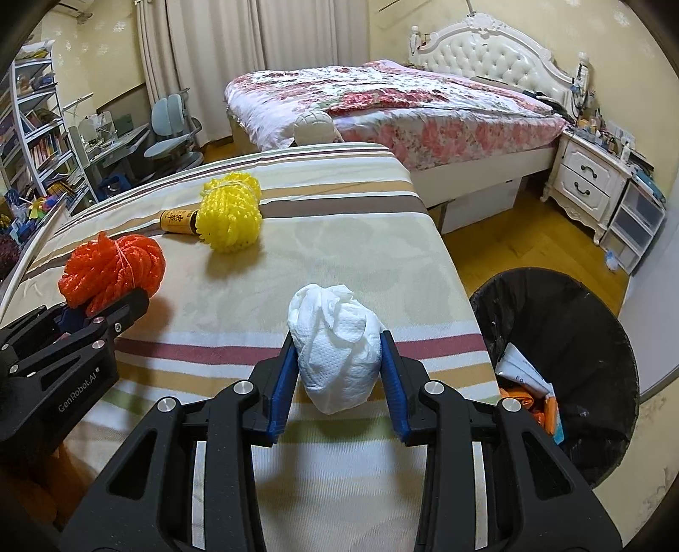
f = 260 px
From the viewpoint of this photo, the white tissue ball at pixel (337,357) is ten centimetres away.
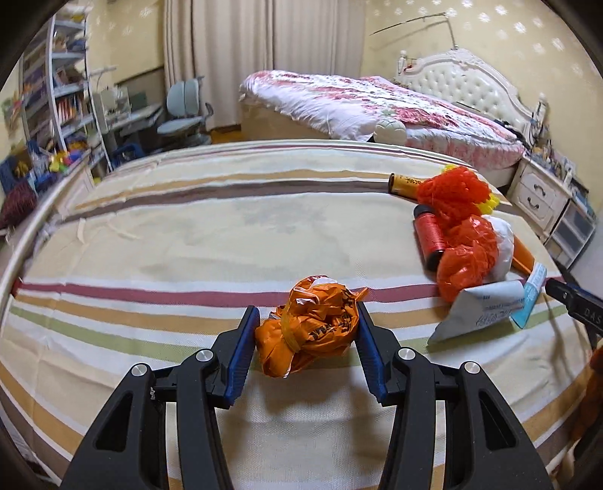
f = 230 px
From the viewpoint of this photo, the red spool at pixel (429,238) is seventeen centimetres away.
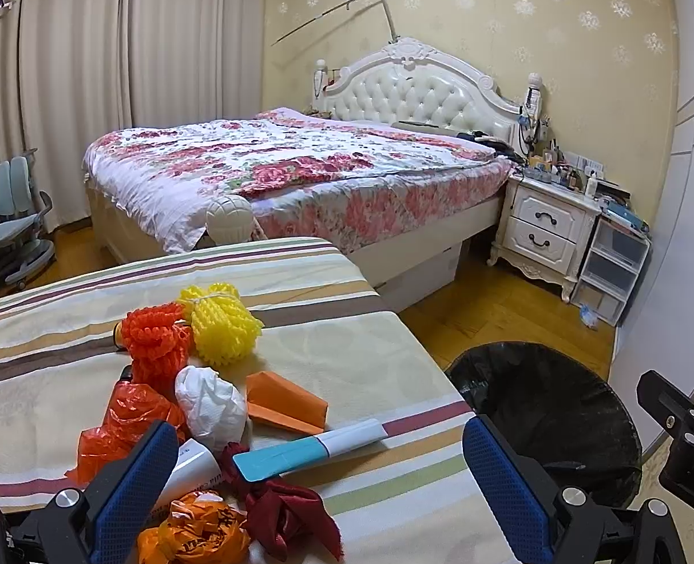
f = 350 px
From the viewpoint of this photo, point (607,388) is thirty-five centimetres away.
